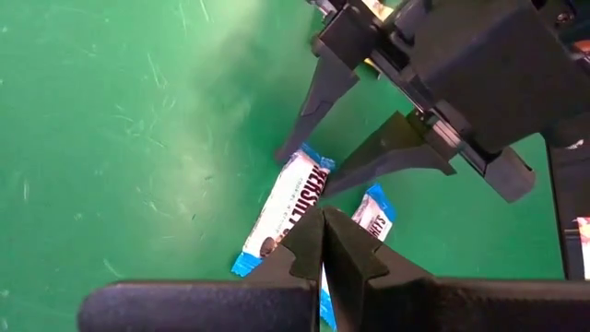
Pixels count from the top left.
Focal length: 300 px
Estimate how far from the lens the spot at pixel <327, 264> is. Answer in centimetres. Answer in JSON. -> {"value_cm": 8.9}
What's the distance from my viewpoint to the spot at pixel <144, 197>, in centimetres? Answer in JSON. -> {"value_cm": 15.0}
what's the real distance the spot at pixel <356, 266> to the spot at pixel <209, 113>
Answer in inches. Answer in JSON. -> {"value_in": 5.5}
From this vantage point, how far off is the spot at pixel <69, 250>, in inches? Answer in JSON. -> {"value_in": 5.2}
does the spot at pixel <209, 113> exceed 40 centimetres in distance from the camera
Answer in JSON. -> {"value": false}
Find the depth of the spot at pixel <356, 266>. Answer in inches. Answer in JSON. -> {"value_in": 2.5}
